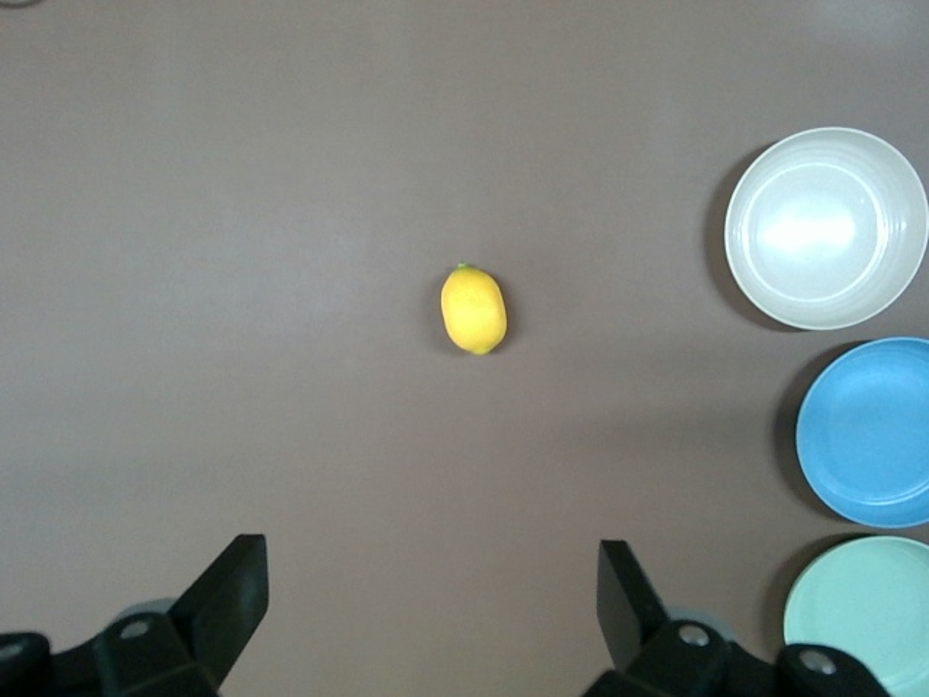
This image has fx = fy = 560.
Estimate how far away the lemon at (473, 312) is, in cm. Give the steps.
Actual size ≈ 8.4 cm
Edges: (473, 267), (473, 353)
Size in pixels = 353 - 267 = 86 px
Distance from the camera = focal length * actual size / size in pixels = 560 * 8.4 / 86 = 54.7 cm
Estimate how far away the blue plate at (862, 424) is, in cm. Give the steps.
Actual size ≈ 18.6 cm
Edges: (862, 346), (862, 523)
Size in pixels = 523 - 346 = 177 px
Distance from the camera = focal length * actual size / size in pixels = 560 * 18.6 / 177 = 58.8 cm
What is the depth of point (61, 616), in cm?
65.2
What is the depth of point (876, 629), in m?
0.60
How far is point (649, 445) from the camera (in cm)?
60.4
